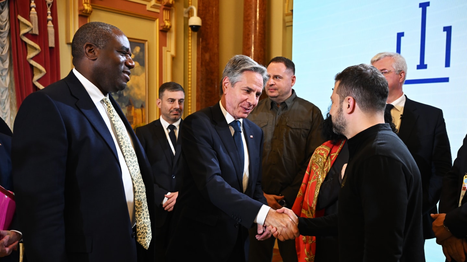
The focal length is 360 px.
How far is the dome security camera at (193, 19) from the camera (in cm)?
484.4
